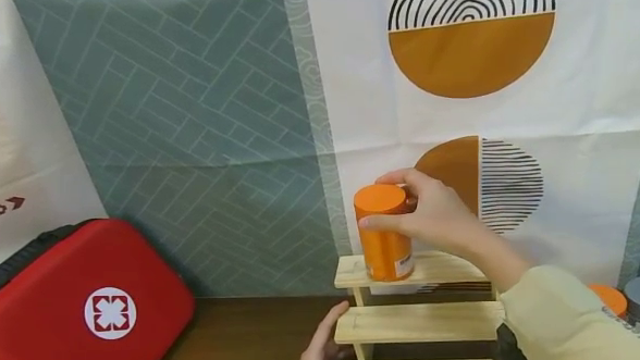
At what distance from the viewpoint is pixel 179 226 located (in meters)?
0.671

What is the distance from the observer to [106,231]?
0.647 m

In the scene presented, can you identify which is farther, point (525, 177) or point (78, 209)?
point (78, 209)

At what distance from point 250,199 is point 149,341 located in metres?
0.236

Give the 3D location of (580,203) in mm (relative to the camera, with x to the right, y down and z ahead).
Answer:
(294, 29, 567)

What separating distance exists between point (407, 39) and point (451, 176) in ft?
0.569

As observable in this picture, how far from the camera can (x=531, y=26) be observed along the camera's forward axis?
497mm

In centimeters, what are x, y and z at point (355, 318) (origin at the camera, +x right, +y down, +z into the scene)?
(3.9, 16.8, 54.6)

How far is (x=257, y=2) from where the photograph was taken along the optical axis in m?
0.489

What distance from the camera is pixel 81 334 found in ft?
1.842

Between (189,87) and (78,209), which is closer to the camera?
(189,87)

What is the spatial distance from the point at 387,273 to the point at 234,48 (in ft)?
0.929

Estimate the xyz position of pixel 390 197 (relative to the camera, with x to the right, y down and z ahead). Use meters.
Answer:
(0.068, 0.019, 0.494)

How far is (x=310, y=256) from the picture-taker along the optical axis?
66.0 cm

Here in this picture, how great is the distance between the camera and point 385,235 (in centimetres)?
49.1

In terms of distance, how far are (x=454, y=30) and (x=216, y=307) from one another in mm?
521

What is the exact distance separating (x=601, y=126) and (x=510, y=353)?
29.3 centimetres

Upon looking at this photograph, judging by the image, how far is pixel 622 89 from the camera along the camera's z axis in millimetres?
504

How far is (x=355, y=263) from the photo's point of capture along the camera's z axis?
0.582 meters

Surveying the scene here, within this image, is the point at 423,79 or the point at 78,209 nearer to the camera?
the point at 423,79

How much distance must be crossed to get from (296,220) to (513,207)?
26.0 centimetres
